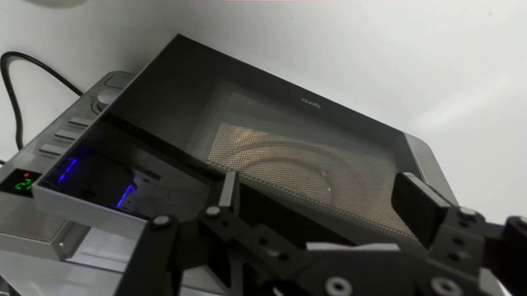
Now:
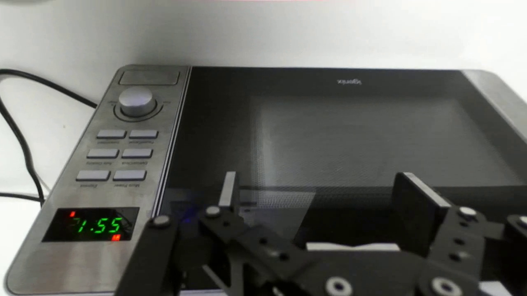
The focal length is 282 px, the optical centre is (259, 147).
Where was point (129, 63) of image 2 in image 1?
[119, 69]
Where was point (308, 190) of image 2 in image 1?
hidden
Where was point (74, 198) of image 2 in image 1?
[32, 163]
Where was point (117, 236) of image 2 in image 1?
hidden
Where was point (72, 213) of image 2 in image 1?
[26, 174]
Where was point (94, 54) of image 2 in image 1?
[93, 56]
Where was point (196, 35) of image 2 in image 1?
hidden
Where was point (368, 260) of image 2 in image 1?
on the gripper
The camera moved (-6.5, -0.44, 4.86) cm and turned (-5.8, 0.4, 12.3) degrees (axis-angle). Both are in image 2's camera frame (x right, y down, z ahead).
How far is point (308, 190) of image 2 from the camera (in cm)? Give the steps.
Match in image 1: hidden, so can't triangulate
Depth ≈ 21.9 cm
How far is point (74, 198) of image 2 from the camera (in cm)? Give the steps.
Match in image 1: (32, 163)
Lens distortion: small
With the camera's turn undone = (32, 163) rotated by (5.8, -0.4, -12.3) degrees = (36, 183)
Shift in x = 36 - 74 = -38 px
Pixels from centre = 36 - 259 = -223 px
Depth = (focal length * move right - pixels from centre * move ahead) / shift = (282 * (-6.5) - (-223) * 4.86) / (-38) = (-1833 - (-1083.78)) / (-38) = -749.22 / (-38) = 19.7 cm
